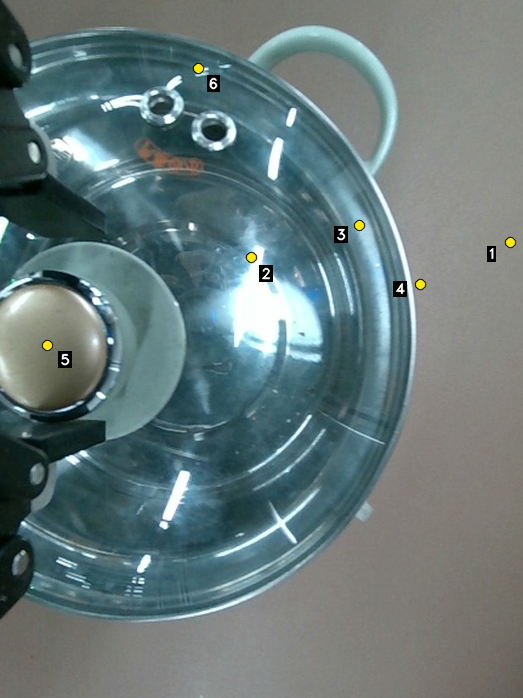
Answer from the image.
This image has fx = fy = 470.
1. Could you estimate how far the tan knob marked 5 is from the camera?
about 13.3 cm
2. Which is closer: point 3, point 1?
point 3
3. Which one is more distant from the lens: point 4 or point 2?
point 4
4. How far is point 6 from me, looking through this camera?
about 17.9 cm
